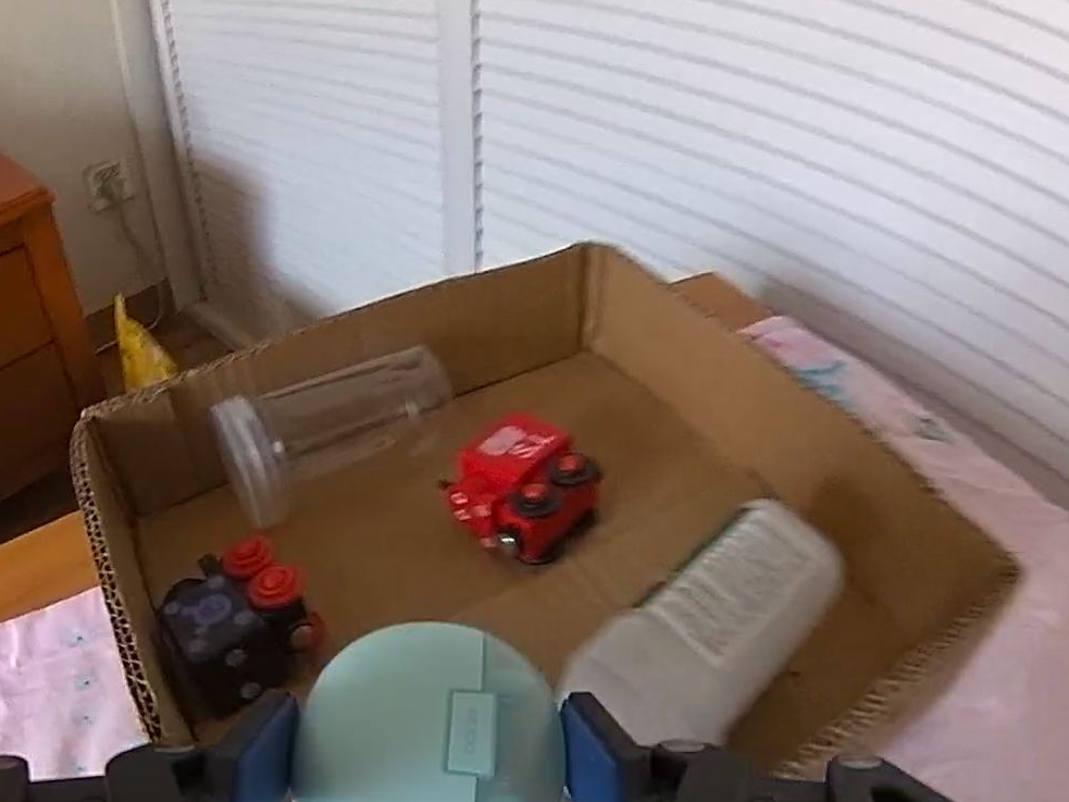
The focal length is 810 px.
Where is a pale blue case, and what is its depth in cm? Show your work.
Position in the image: (429, 765)
Endpoints: (296, 750), (562, 783)
Span in pixels = √((562 − 296)² + (783 − 750)²) = 268 px
True span ≈ 4.6 cm
Distance from the camera = focal length × true span / span in pixels = 810 × 4.6 / 268 = 13.9 cm
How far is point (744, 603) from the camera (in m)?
0.209
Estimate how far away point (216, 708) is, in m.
0.255
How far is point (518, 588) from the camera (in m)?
0.298
